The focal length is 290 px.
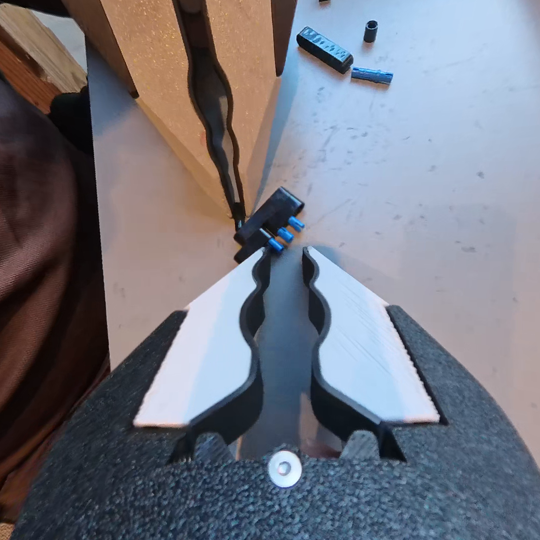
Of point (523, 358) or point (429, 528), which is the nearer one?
point (429, 528)

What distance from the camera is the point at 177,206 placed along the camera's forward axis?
0.570 feet

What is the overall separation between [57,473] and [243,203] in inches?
4.90

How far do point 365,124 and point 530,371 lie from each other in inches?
5.96

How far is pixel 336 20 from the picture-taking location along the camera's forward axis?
19.2 centimetres

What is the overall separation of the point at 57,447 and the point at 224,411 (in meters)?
0.033

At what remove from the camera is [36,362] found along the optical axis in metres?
0.195

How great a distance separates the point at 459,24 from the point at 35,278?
30.0 cm

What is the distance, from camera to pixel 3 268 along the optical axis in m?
0.175

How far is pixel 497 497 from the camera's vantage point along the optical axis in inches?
1.88

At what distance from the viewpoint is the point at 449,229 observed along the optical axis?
146 millimetres

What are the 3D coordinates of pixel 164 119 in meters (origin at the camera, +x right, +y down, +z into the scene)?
(-0.044, -0.064, 0.131)

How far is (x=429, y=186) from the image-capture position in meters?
0.154

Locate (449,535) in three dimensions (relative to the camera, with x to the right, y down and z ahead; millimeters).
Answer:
(27, 40, 41)

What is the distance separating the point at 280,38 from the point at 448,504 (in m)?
0.155

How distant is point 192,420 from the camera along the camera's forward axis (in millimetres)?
63

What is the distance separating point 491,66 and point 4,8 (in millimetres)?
922

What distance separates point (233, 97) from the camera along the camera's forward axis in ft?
0.426

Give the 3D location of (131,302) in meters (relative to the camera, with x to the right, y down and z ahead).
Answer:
(-0.073, 0.018, 0.162)
